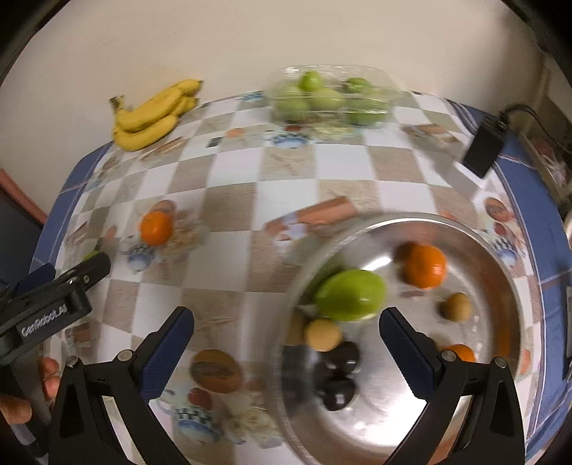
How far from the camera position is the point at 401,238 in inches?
6.60

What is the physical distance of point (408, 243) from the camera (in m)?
0.17

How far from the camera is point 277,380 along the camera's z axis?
126 mm

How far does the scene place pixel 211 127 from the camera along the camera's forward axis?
0.31m

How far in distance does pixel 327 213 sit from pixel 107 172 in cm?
45.8

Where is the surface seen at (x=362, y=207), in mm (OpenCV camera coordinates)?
(77, -38, 206)

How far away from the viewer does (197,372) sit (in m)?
0.16

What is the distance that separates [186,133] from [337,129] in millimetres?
253

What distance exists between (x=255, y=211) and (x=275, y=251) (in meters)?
0.05

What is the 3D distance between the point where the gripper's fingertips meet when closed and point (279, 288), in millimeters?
56

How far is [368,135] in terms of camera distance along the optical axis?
0.25 m

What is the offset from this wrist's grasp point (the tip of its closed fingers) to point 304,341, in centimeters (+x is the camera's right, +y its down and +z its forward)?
(1.3, 3.5, 2.4)

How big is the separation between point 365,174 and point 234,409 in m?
0.27

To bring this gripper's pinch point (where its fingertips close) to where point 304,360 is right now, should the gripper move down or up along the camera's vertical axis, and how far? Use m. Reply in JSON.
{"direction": "down", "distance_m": 0.049}

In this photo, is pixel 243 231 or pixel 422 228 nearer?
pixel 422 228

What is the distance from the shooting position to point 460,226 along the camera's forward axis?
0.485 feet

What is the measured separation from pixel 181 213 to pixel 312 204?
15.4 centimetres

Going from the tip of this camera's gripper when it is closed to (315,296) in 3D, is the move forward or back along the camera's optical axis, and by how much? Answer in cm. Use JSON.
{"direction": "forward", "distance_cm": 2.8}

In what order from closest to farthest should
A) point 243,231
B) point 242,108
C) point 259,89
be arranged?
point 243,231 < point 242,108 < point 259,89

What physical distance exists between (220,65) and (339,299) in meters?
0.44

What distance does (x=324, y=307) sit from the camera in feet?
0.49

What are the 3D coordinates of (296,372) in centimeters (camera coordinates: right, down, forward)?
(0.9, 9.2, 14.2)

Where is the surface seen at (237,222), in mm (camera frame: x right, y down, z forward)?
(-48, -24, 219)

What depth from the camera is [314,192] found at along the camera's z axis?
22.1 cm

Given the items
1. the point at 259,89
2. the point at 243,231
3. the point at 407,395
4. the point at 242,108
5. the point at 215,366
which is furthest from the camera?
the point at 259,89

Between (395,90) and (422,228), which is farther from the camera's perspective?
(395,90)
